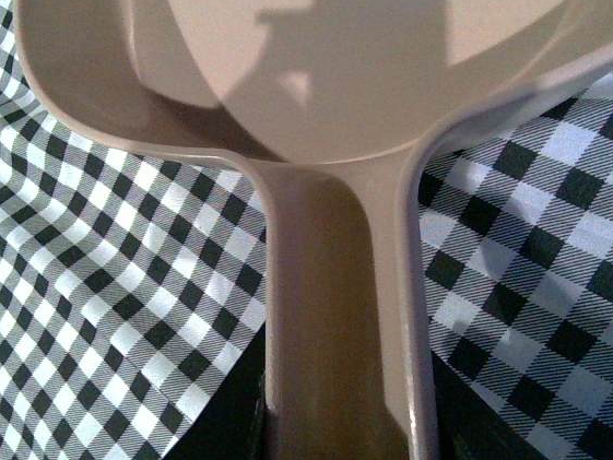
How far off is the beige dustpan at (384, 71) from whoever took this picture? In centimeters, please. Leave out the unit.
15.9
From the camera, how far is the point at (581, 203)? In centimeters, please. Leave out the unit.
13.0
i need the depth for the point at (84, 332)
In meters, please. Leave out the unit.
0.199
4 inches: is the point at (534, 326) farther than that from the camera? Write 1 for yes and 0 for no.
1
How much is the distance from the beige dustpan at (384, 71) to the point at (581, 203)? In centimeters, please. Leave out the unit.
7.8
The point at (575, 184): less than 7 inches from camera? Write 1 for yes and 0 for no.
1
